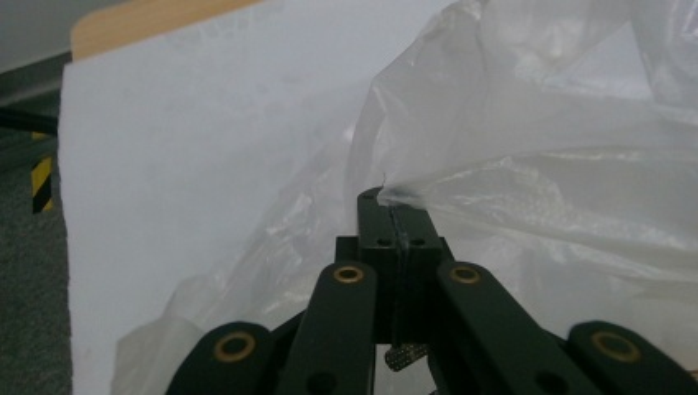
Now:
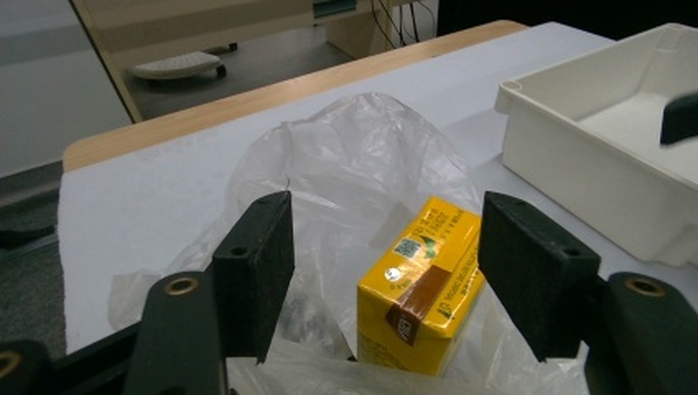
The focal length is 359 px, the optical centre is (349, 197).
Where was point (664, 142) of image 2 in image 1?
moved
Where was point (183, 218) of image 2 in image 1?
[241, 152]
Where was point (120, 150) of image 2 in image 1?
[145, 31]
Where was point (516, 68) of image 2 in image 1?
out of view
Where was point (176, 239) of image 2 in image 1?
[233, 191]
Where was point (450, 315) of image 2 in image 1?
out of view
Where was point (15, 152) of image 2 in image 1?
[52, 29]
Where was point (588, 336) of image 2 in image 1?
on the gripper
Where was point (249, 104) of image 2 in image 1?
out of view
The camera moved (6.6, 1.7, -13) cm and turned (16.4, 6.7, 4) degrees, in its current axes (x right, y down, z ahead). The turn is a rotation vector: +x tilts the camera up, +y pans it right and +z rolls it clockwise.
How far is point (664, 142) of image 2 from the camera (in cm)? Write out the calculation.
Same point in image 1: it moved, so can't triangulate
Depth ≈ 18.9 cm
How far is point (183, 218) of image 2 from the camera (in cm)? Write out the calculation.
Same point in image 1: (241, 152)
Lens distortion: small
Corrected for the turn = (241, 152) rotated by (-16.4, -6.7, -4) degrees = (193, 265)
Shift in y = 265 - 218 = 47 px
Pixels from centre = 265 - 197 = 68 px
Depth = (focal length × move down - pixels from centre × move ahead) / shift = (359 × 1.7 - 68 × (-13)) / 47 = (610.3 - (-884)) / 47 = 1494.3 / 47 = 31.8 cm
